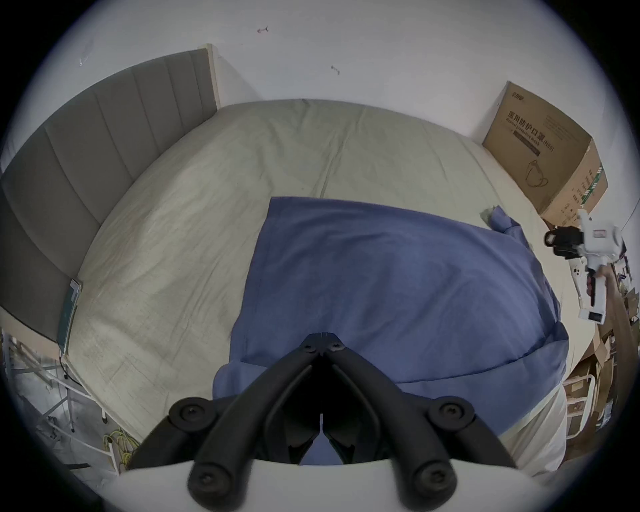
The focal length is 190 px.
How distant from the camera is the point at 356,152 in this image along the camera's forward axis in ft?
1.28

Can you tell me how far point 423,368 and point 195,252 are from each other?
0.32 m

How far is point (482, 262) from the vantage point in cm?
25.1

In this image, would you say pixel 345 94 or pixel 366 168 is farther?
pixel 345 94

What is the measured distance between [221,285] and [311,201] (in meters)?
0.18

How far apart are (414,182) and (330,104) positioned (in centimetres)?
61.3

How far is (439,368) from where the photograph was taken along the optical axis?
0.17 meters

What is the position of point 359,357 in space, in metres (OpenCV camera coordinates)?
(0.018, 0.047, 0.079)

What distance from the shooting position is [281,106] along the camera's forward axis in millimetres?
606

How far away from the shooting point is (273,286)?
0.21m

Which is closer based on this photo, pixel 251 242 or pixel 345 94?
pixel 251 242

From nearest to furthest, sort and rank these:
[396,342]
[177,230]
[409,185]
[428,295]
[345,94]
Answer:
[396,342] < [428,295] < [177,230] < [409,185] < [345,94]

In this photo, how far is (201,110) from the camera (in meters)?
0.55

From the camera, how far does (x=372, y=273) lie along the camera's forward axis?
228 mm

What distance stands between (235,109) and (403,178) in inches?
30.88

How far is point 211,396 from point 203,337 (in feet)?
0.21

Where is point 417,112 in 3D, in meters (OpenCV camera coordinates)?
(0.495, -0.733, 0.693)

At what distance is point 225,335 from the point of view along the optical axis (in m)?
0.18

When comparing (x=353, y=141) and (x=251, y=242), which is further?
(x=353, y=141)

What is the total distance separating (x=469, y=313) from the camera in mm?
203

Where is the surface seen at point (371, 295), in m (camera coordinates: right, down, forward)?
(0.059, 0.045, 0.212)

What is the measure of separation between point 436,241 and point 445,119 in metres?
0.95

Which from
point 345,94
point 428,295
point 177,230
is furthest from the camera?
point 345,94
